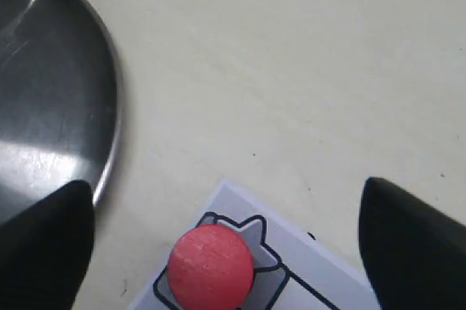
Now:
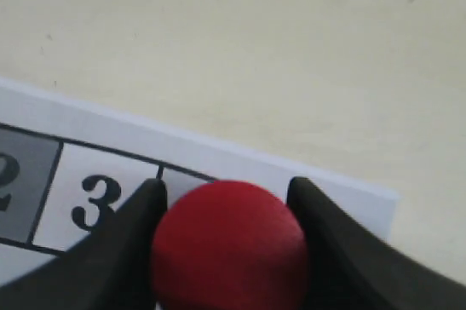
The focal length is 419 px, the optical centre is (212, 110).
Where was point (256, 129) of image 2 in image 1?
out of view
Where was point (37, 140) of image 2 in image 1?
out of view
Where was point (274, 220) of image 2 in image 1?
moved
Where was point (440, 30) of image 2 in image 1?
out of view
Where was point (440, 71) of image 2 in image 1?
out of view
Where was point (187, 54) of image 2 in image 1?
out of view
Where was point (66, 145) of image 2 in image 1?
out of view
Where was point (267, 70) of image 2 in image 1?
out of view
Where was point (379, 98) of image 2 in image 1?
out of view
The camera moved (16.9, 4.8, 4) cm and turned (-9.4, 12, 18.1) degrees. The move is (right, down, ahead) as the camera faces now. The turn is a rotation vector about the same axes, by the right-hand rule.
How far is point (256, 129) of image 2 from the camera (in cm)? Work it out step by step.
Match in image 1: out of view, so can't triangulate
Depth ~ 19.3 cm
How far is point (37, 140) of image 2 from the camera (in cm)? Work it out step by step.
Match in image 1: out of view, so can't triangulate
Depth ~ 18.9 cm
